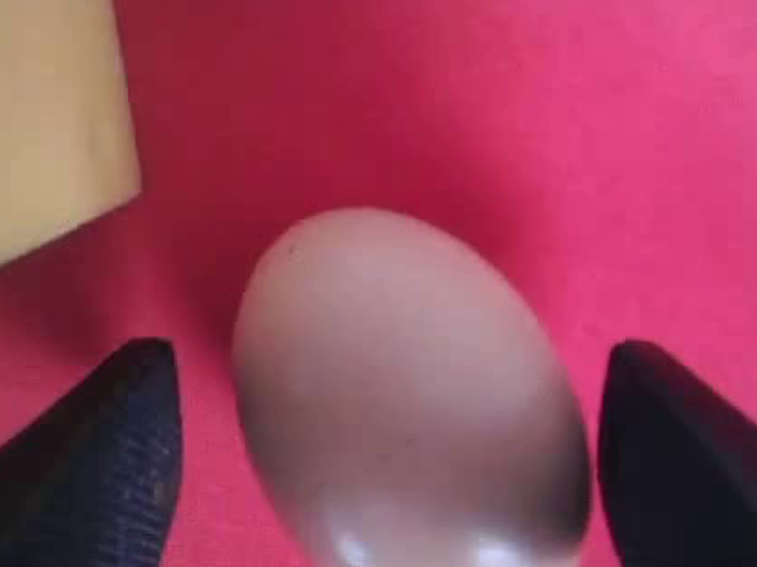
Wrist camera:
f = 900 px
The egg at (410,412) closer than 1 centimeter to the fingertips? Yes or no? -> no
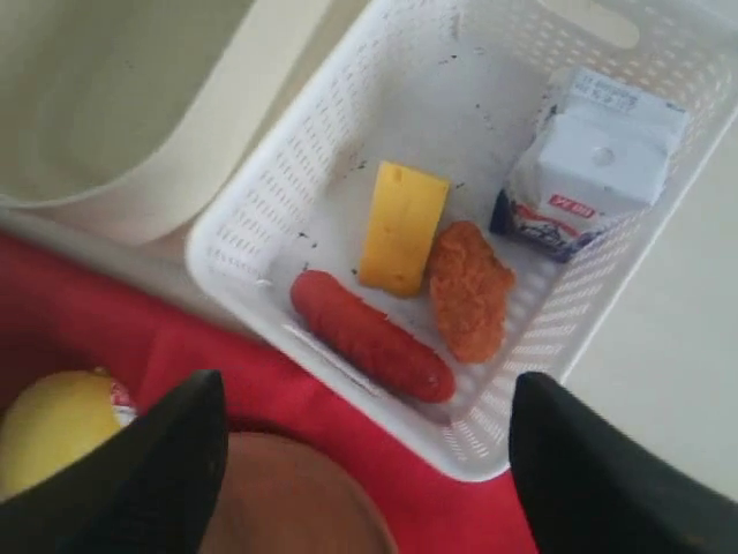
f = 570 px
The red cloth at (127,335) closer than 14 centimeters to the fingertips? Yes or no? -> no
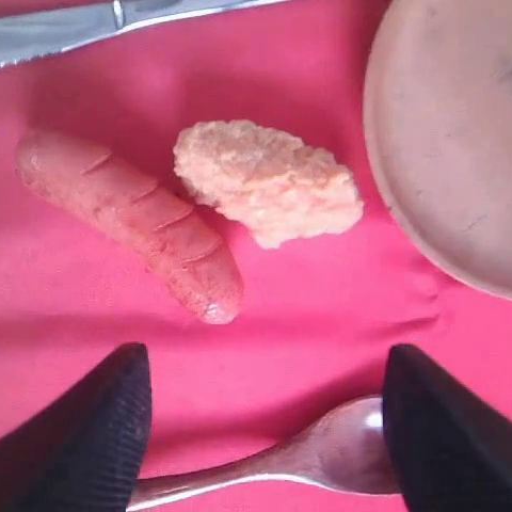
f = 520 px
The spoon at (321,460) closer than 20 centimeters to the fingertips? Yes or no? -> yes
